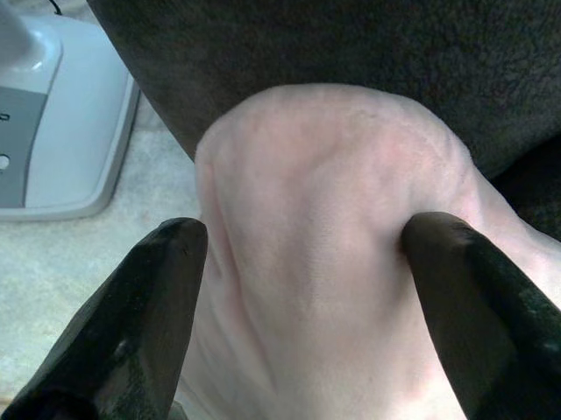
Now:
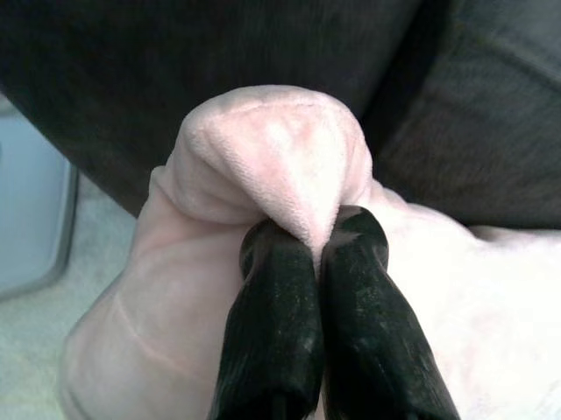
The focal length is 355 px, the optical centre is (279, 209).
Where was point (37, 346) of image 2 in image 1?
[69, 278]
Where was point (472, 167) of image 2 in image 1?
out of view
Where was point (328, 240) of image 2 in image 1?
moved
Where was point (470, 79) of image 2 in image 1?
out of view
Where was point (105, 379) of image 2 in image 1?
out of view
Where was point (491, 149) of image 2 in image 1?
out of view
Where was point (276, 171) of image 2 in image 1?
moved
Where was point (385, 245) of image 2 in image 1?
on the gripper
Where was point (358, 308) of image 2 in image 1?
on the gripper
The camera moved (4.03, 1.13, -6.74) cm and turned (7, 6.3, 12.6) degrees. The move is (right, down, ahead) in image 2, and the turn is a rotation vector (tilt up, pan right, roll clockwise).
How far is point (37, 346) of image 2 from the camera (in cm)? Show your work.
Same point in image 1: (69, 278)
Lens distortion: small
Without the rotation = (69, 278) rotated by (-7, -6.3, -12.6) degrees = (30, 386)
Disparity in y = 386 − 346 = 40 px
Pixels from centre = 386 − 209 = 177 px
Depth = (focal length × move down − pixels from centre × move ahead) / disparity = (355 × 1.13 − 177 × (-6.74)) / 40 = (401.15 − (-1192.98)) / 40 = 1594.13 / 40 = 39.9 cm
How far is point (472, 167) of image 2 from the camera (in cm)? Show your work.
Same point in image 1: out of view, so can't triangulate
Estimated depth ≈ 17.2 cm
